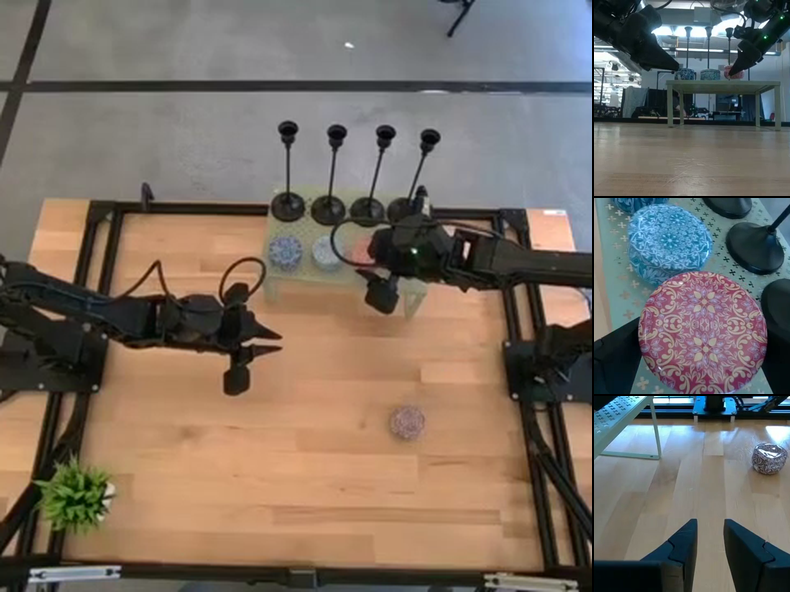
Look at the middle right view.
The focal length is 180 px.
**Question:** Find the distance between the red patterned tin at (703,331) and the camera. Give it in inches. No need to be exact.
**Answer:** In this image, the depth of the red patterned tin at (703,331) is roughly 3 inches.

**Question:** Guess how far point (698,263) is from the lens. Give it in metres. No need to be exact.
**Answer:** Measured from the camera, point (698,263) is 0.12 metres away.

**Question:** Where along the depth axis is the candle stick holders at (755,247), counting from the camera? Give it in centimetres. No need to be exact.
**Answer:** The range from the camera to the candle stick holders at (755,247) is 19 centimetres.

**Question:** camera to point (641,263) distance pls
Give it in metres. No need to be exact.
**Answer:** The distance between the lens and point (641,263) is 0.12 metres.

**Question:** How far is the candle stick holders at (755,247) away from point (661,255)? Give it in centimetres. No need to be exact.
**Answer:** The Euclidean distance from the candle stick holders at (755,247) to point (661,255) measures 11 centimetres.

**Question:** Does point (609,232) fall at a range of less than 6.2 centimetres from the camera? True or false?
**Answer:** false

